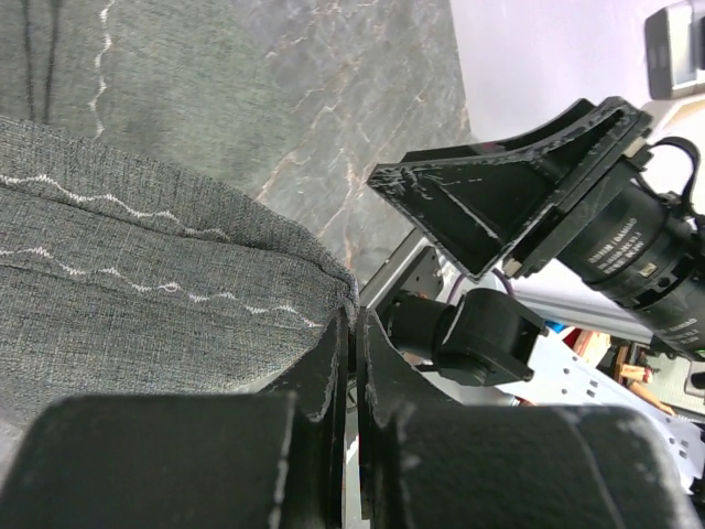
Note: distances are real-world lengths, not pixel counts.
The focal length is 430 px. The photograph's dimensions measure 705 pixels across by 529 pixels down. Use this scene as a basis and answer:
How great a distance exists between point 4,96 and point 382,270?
13.13 inches

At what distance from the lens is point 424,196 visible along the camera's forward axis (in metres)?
0.224

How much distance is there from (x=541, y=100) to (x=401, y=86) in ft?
0.699

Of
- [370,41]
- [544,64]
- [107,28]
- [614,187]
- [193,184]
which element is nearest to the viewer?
[193,184]

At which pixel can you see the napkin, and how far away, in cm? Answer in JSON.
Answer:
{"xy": [143, 298], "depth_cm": 16.4}

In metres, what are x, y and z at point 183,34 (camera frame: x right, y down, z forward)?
(-0.105, -0.138, 0.255)

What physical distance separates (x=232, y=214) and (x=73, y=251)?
60 millimetres

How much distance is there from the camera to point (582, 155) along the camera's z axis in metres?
0.187

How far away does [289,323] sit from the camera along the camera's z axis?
0.165m

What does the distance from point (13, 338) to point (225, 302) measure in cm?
7.9

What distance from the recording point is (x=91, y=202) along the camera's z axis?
15.8cm

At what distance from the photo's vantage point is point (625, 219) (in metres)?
0.213

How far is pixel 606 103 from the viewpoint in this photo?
0.591ft

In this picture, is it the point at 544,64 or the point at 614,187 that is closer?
the point at 614,187

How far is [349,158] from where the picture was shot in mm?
391

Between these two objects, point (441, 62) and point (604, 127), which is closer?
point (604, 127)

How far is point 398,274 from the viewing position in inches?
18.64

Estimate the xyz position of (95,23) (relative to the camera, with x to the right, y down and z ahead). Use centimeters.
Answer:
(-13.5, -12.4, 21.8)
